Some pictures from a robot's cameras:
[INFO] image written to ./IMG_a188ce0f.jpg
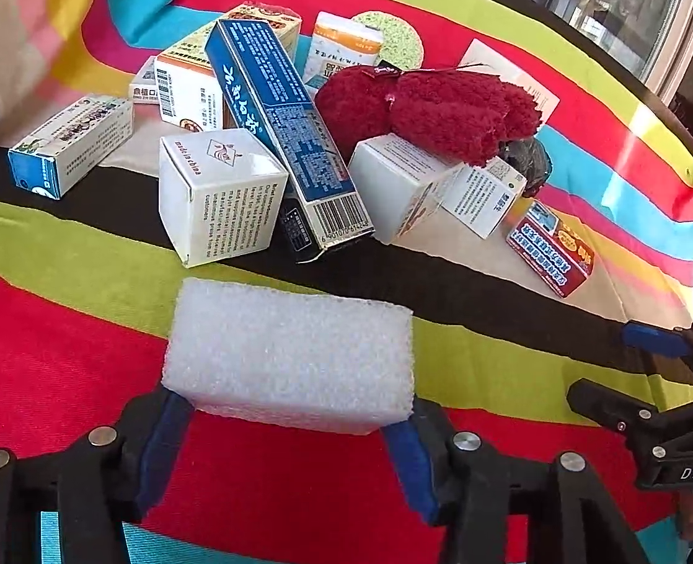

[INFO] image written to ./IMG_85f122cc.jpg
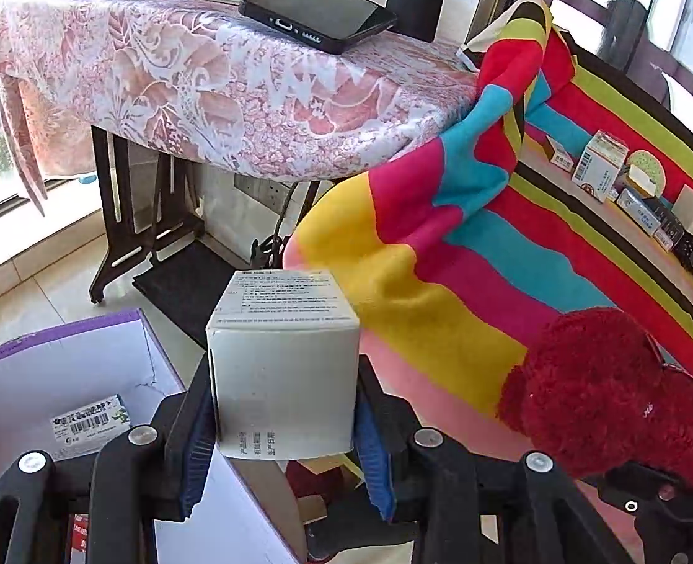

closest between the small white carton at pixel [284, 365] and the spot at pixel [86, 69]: The small white carton at pixel [284, 365]
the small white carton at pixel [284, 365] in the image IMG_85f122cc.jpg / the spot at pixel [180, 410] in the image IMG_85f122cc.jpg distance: 3 centimeters
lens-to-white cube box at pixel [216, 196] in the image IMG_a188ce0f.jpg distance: 13 centimeters
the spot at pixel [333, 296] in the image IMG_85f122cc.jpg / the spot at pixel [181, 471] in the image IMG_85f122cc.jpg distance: 7 centimeters
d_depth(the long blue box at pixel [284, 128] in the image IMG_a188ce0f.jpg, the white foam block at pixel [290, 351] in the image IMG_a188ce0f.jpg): 6 centimeters
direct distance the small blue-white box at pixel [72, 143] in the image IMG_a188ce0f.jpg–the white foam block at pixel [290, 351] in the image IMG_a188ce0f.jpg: 14 centimeters
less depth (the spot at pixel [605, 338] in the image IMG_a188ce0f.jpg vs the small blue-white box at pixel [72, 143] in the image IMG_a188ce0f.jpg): The small blue-white box at pixel [72, 143] in the image IMG_a188ce0f.jpg
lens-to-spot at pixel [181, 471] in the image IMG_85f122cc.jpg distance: 6 centimeters
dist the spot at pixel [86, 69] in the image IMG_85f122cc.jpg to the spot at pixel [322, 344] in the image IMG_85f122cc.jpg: 40 centimeters
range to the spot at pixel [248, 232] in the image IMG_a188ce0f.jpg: 15 centimeters
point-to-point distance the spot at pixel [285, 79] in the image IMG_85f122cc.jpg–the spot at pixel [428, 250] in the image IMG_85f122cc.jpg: 13 centimeters
